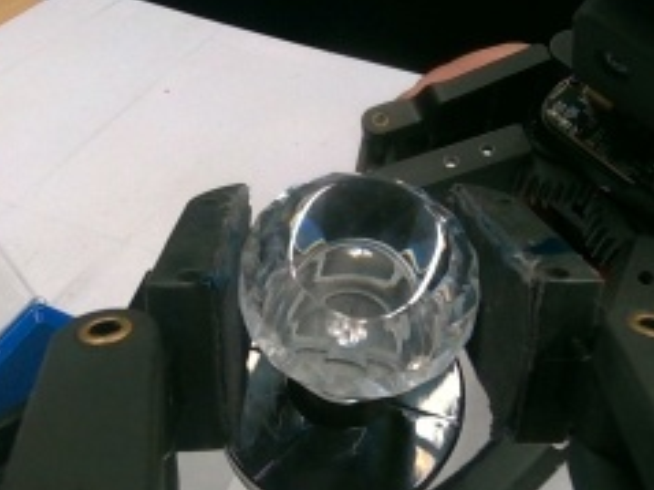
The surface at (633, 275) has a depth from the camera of 0.137 meters.
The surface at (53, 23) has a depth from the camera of 0.499 meters.
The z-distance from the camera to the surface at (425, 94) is 0.163 meters.
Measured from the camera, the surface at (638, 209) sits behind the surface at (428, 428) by 0.034 meters.
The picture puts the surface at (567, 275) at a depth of 0.079 meters.
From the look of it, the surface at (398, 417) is 0.113 meters from the camera.
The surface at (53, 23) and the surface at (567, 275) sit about 0.529 meters from each other.
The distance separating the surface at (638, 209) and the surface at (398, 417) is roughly 0.083 meters.
